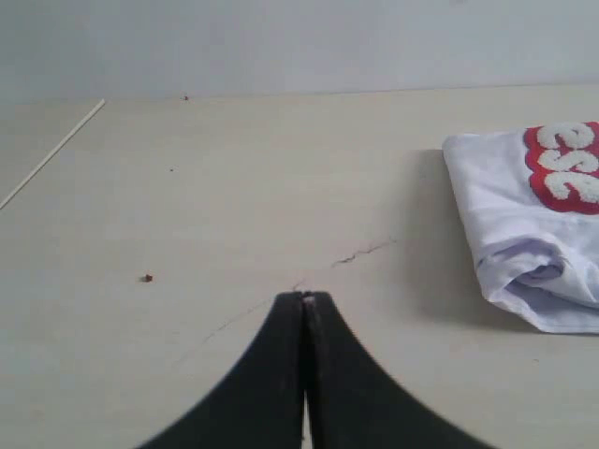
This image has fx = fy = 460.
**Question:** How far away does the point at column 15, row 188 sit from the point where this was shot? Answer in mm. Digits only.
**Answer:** 504

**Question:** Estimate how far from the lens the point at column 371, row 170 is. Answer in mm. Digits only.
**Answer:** 489

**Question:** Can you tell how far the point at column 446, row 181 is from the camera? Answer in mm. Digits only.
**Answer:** 462

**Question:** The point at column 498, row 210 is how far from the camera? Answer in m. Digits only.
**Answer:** 0.375

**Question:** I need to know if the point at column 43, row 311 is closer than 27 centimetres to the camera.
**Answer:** no

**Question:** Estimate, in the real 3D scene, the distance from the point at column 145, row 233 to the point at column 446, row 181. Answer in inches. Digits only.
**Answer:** 11.7

